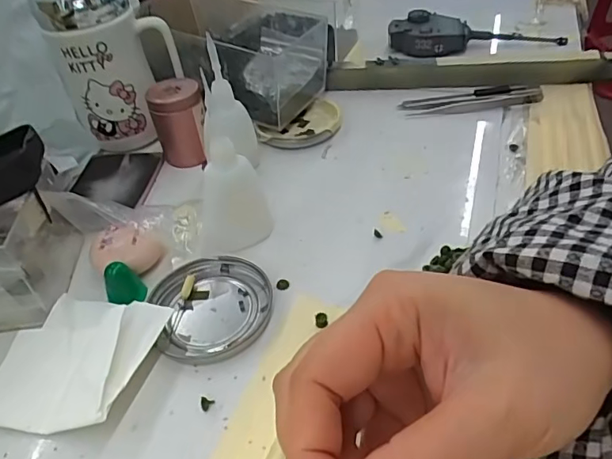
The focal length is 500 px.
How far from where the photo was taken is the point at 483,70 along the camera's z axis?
1.599 ft

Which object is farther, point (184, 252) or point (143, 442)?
point (184, 252)

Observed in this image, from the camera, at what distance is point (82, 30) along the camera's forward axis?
397 millimetres

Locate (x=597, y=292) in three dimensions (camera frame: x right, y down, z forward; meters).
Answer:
(0.095, 0.020, 0.164)

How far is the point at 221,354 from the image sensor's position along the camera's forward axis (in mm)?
295

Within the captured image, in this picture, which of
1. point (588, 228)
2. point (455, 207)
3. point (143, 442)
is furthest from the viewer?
point (455, 207)

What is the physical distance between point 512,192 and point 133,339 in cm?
28.8

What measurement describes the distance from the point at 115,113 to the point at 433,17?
358 mm

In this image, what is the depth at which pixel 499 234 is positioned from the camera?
235 millimetres

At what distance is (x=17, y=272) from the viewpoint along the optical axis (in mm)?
293

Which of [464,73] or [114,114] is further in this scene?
[464,73]

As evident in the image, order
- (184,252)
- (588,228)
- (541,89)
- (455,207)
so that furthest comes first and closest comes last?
(541,89), (455,207), (184,252), (588,228)

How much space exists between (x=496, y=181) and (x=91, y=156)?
355mm

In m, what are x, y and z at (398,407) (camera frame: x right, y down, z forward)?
(0.034, 0.066, 0.185)

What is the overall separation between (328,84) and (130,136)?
0.673 feet

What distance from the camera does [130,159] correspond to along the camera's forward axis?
0.451 meters

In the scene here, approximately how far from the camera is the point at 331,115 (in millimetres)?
482

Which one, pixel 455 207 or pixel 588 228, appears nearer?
pixel 588 228

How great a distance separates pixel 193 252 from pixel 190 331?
0.180 feet

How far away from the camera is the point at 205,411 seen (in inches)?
10.64

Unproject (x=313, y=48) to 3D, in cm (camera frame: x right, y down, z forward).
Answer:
(0.7, -17.4, 48.5)

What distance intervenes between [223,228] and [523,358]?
0.237 metres

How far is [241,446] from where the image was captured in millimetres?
255
